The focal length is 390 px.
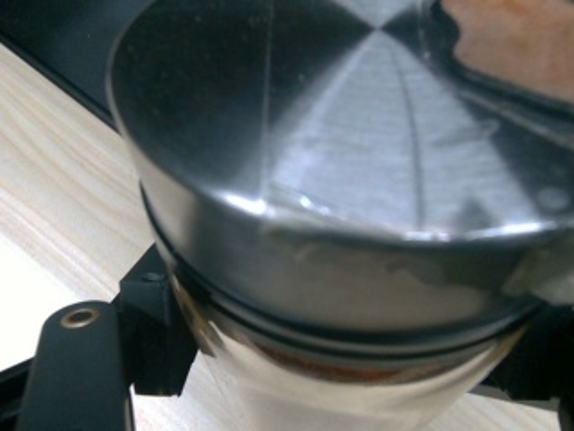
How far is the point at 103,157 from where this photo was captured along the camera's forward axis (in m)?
0.263

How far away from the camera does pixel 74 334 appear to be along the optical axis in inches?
2.48

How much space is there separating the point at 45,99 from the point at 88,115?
3.4cm

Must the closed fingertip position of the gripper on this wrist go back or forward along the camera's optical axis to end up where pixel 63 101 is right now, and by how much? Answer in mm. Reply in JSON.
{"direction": "forward", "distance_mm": 160}

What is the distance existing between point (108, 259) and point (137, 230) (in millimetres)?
25

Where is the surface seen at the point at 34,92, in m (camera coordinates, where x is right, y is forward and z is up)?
(-0.176, 0.274, 0.086)

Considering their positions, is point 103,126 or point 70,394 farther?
point 103,126

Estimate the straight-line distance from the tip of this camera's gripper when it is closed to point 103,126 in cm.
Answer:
21.7

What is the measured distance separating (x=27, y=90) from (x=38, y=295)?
14.3cm

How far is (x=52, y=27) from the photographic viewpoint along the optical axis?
10.77 inches

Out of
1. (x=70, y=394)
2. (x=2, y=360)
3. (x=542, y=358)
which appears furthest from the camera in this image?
(x=2, y=360)

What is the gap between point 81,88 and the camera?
0.852 ft

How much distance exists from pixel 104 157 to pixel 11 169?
0.061 meters

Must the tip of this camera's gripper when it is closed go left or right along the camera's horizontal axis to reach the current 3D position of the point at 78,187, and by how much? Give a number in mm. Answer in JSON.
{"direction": "left", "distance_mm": 149}

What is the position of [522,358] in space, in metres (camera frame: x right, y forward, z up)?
(0.045, 0.073, -0.027)

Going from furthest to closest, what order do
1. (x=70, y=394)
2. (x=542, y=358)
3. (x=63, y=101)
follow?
(x=63, y=101), (x=542, y=358), (x=70, y=394)

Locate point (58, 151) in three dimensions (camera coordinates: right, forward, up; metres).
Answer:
(-0.154, 0.264, 0.043)

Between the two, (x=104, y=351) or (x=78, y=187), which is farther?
(x=78, y=187)

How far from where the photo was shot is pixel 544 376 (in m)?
0.074

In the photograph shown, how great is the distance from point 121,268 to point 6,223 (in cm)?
8.0

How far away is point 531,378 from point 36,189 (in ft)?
0.934

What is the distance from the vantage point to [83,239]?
252 mm

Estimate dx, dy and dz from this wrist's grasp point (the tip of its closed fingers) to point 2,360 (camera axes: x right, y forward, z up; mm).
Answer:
(-185, 128, -82)

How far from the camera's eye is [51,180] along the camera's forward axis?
0.852ft

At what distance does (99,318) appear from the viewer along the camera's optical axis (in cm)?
6.7

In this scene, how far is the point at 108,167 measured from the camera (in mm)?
262

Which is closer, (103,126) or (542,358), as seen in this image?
(542,358)
